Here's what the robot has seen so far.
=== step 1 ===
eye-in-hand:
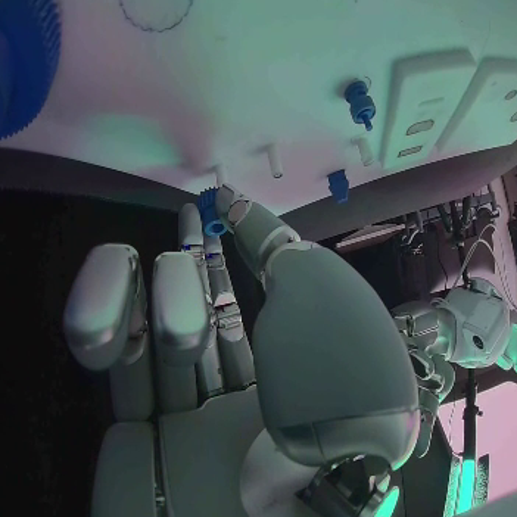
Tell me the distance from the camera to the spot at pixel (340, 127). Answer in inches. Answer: around 4.8 inches
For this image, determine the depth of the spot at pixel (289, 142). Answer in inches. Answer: around 5.2 inches
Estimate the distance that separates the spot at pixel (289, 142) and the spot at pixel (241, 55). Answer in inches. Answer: around 2.8 inches
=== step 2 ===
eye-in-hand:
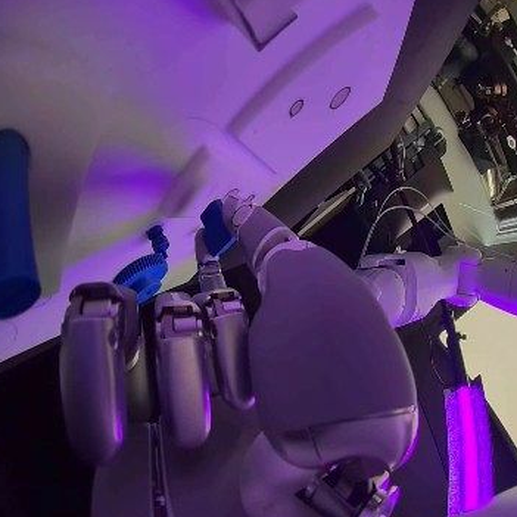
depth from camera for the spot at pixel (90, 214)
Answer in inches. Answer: around 3.4 inches
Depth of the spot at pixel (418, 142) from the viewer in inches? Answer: around 42.1 inches
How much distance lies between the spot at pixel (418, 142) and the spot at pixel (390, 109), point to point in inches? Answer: around 51.8 inches
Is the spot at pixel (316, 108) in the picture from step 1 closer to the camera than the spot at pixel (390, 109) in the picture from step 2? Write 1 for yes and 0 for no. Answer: 1
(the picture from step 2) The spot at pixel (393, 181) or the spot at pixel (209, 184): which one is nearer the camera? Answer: the spot at pixel (209, 184)
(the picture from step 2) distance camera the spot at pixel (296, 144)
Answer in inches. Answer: around 6.6 inches
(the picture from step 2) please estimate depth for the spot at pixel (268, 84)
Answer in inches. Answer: around 3.9 inches
